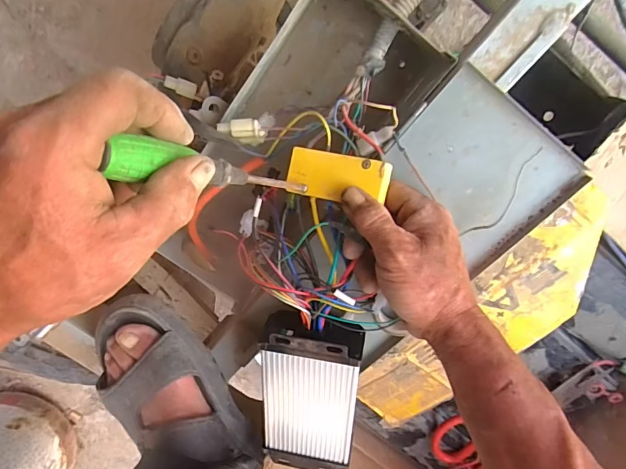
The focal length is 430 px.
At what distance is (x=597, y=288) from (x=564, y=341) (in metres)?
0.062

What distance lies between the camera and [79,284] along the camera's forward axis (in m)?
0.174

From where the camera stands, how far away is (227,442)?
43.9 centimetres

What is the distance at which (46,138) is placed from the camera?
0.160 metres

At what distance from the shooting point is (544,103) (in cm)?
51.5

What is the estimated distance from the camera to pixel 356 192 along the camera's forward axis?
315 mm

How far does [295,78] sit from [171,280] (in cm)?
34.9

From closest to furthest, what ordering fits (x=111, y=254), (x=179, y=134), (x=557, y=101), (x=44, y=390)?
(x=111, y=254), (x=179, y=134), (x=557, y=101), (x=44, y=390)

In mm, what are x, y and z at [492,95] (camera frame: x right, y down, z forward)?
(134, -104, 324)

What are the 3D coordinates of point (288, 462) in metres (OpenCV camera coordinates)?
(-0.025, 0.234, 0.432)

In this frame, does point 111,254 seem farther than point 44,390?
No

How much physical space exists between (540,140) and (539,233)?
77mm

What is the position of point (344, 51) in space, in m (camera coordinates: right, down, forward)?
(0.030, -0.176, 0.415)

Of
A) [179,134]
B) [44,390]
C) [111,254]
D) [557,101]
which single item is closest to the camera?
[111,254]

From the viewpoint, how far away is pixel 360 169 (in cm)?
32.7

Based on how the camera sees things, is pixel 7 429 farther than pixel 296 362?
Yes

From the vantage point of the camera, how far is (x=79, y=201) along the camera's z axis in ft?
0.558

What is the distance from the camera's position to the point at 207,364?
1.457ft

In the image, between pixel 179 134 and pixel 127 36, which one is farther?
pixel 127 36

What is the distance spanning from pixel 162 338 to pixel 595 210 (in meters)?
0.402

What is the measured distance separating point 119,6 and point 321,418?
2.937 ft

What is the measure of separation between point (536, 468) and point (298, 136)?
28.5 centimetres

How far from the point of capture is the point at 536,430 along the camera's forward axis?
26.0cm
